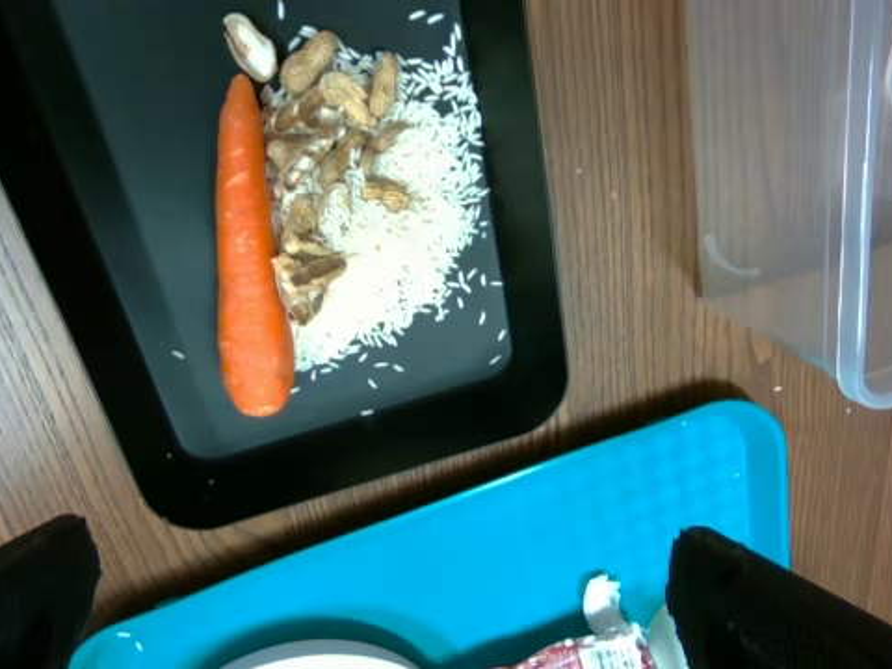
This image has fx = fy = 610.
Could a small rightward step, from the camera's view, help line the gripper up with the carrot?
no

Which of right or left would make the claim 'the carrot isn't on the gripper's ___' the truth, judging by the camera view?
right

